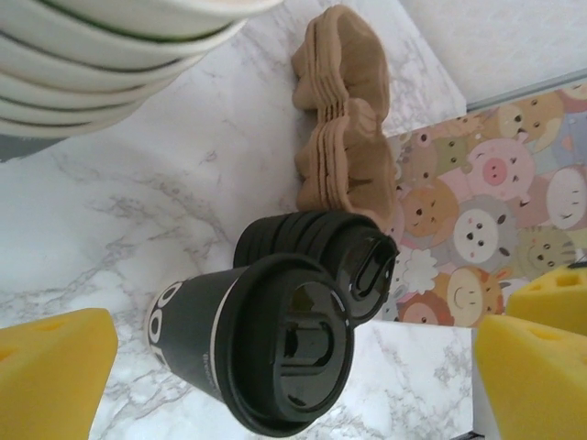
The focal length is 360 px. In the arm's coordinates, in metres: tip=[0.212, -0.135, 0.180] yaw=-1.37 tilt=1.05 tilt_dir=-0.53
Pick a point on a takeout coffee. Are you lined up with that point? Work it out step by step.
Takeout coffee: at (276, 352)
Where the gripper would land if lowered vertically: (74, 303)
Offset right in the picture ≈ 0.038 m
Offset up in the picture ≈ -0.016 m
Picture right, in the arm's axes = (cos(yaw), sin(yaw)) = (cos(-1.37), sin(-1.37)) = (0.199, -0.980)
Picture up, in the arm's axes = (-sin(yaw), cos(yaw)) = (0.980, 0.199)
Move = offset right × picture right + offset up × picture up = 0.038 × (0.199, -0.980) + (-0.016) × (0.980, 0.199) = (-0.008, -0.040) m
Target = tip + move = (0.212, -0.135) + (-0.008, -0.040) = (0.204, -0.175) m
Length of the move = √((-0.008)² + (-0.040)²) = 0.041 m
Lined up (within 0.02 m)? 0.041 ≥ 0.02, so no
